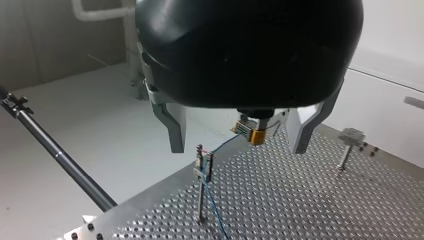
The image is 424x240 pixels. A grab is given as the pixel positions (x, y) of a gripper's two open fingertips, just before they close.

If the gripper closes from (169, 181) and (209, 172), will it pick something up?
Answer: No

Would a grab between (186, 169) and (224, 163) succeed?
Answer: Yes

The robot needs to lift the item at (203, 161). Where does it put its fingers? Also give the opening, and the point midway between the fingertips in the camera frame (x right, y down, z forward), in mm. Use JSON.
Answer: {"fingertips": [[193, 167], [215, 161]], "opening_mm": 41, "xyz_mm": [-17, 63, 501]}

